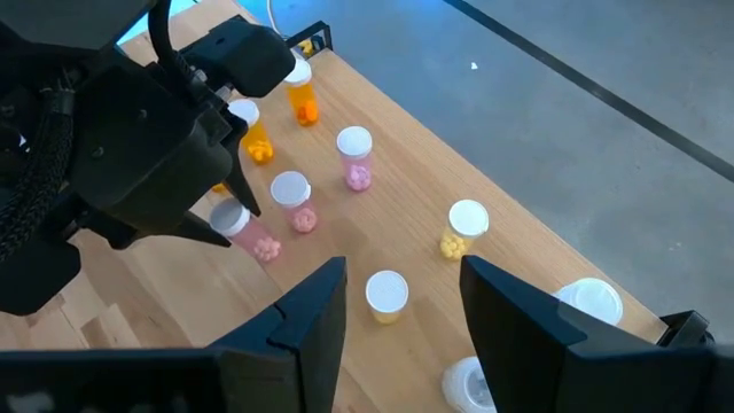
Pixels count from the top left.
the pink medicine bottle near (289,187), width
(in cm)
2.2cm.
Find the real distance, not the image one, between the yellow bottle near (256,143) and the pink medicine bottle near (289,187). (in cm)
8.9cm.
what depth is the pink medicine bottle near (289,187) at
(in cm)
26.2cm.
